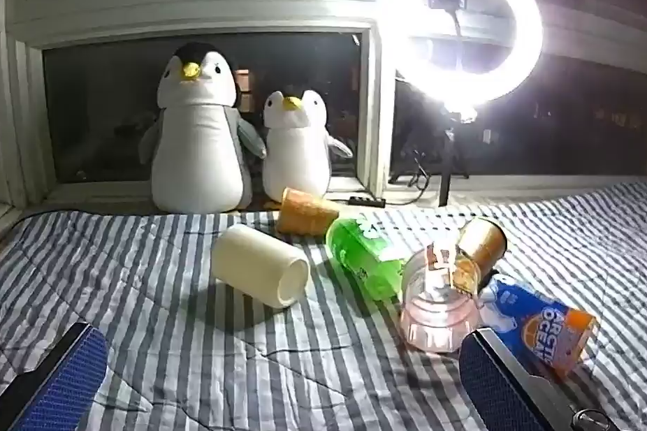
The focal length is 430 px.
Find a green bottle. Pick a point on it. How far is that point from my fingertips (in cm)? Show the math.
Where the fingertips would meet: at (282, 312), depth: about 13.1 cm
Green bottle: at (360, 249), depth: about 51.6 cm
Forward = object depth - fingertip depth = 51.6 - 13.1 = 38.5 cm
Right of the fingertips: about 9.4 cm
Down from the fingertips: about 2.4 cm
Distance = sqrt(forward^2 + right^2 + down^2) = sqrt(38.5^2 + 9.4^2 + 2.4^2) = 39.7 cm
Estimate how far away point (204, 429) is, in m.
0.322
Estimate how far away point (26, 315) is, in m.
0.448
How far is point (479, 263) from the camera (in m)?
0.489
